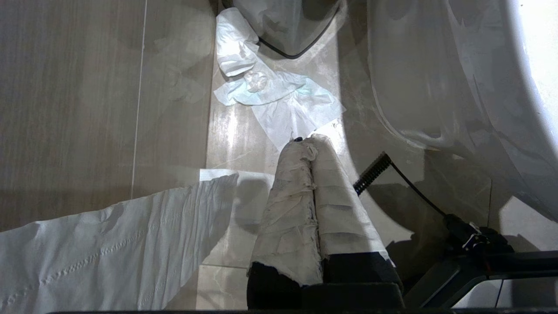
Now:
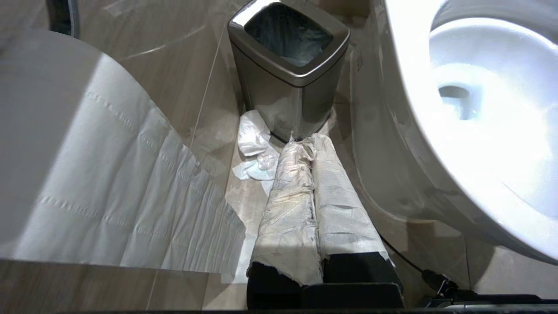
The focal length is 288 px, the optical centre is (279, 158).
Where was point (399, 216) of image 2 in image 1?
[419, 143]
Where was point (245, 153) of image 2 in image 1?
[227, 73]
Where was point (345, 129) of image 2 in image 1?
[358, 28]
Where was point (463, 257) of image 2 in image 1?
[486, 187]
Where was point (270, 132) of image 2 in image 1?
[258, 39]
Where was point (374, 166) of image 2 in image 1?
[396, 85]
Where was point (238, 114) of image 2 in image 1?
[212, 13]
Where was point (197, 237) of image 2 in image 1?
[152, 277]
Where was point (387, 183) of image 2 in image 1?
[413, 108]
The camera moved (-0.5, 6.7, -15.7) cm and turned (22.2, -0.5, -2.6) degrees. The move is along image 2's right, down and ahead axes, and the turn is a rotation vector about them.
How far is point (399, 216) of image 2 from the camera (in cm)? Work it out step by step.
Same point in image 1: (419, 143)
Lens distortion: small
Without the rotation = (419, 143) rotated by (-22.2, 0.5, 2.6) degrees = (429, 266)
Shift in y = 266 - 216 = 50 px
Pixels from centre = 266 - 158 = 108 px
Depth = (focal length * move down - pixels from centre * move ahead) / shift = (288 * 6.7 - 108 * (-15.7)) / 50 = (1929.6 - (-1695.6)) / 50 = 3625.2 / 50 = 72.5 cm
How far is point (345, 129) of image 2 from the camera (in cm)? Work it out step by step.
Same point in image 1: (358, 28)
Lens distortion: small
Without the rotation = (358, 28) rotated by (-22.2, 0.5, 2.6) degrees = (357, 151)
Shift in y = 151 - 129 = 22 px
Pixels from centre = 151 - 158 = -7 px
Depth = (focal length * move down - pixels from centre * move ahead) / shift = (288 * 6.7 - (-7) * (-15.7)) / 22 = (1929.6 - 109.9) / 22 = 1819.7 / 22 = 82.7 cm
